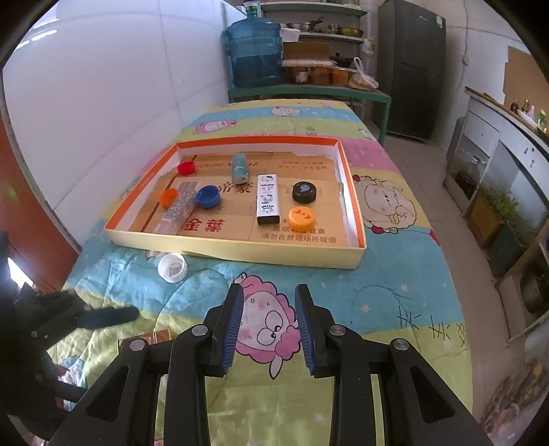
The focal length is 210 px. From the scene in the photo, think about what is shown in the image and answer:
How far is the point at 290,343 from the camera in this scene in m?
0.15

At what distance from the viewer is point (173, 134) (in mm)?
487

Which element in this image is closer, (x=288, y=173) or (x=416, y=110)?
(x=288, y=173)

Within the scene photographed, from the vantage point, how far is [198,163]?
0.34m

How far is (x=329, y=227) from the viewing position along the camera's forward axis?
0.746ft

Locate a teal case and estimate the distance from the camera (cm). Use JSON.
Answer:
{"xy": [239, 168], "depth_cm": 28.4}

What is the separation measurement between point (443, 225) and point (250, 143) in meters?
1.14

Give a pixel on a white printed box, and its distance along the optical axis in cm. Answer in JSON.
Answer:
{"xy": [268, 199], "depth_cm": 24.3}

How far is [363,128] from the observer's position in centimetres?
44.6

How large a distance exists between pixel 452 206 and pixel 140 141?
158.0 cm

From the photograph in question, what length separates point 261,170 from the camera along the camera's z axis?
30.5 centimetres

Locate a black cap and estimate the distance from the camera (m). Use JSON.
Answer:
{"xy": [304, 192], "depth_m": 0.248}

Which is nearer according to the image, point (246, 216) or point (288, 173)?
point (246, 216)

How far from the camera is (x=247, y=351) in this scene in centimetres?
14.9

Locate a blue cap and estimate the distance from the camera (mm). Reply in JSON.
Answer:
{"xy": [208, 196], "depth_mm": 263}

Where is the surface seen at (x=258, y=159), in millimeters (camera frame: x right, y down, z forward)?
(-21, -127, 338)

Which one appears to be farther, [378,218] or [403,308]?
[378,218]

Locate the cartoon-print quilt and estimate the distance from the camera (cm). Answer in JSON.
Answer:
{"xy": [395, 274], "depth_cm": 18.4}

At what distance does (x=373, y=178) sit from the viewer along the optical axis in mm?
291

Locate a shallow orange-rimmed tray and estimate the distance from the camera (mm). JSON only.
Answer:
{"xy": [240, 250], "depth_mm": 190}

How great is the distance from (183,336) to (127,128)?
0.44 metres

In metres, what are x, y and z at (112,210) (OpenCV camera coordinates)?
(-0.271, -0.042, 0.287)

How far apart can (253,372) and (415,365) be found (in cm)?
12.2
